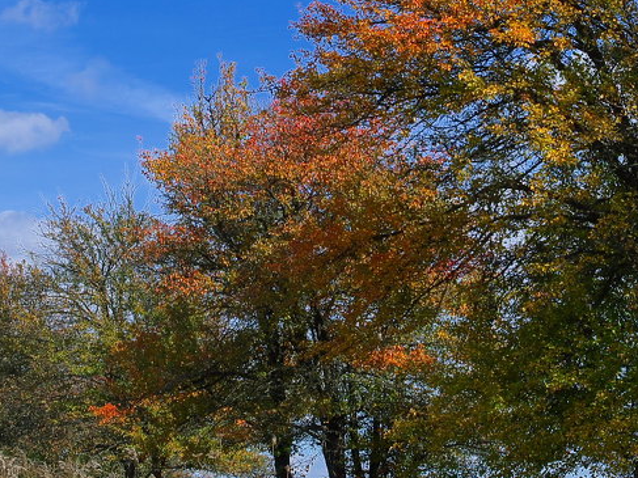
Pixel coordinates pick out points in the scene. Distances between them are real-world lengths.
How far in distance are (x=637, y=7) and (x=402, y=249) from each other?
517cm

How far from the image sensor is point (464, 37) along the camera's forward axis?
17.4 metres

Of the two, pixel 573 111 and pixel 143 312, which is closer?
pixel 573 111

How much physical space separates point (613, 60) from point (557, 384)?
197 inches

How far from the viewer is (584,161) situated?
17626 millimetres

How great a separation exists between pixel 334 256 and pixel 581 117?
4680 mm

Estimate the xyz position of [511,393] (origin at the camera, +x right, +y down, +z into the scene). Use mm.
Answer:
(2942, 2353, 17383)

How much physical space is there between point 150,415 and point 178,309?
11.4 ft

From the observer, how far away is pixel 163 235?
2661 centimetres

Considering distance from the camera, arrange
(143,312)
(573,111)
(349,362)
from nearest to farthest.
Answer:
1. (573,111)
2. (349,362)
3. (143,312)

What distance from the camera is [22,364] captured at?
121 ft

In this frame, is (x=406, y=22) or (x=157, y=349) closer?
(x=406, y=22)

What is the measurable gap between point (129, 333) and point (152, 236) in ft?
12.8

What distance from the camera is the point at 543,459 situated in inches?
686

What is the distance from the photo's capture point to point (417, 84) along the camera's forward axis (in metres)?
17.5

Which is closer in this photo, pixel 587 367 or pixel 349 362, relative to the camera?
pixel 587 367

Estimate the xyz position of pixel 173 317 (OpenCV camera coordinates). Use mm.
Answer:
(-3181, 1718, 25638)

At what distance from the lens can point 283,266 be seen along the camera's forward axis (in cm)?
2122

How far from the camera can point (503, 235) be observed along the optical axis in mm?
17785

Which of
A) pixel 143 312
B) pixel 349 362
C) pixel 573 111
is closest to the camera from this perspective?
pixel 573 111

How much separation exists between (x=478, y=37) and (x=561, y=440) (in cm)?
625

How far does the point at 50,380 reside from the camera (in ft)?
107

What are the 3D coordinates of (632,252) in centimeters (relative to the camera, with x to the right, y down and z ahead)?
(465, 20, 1671)
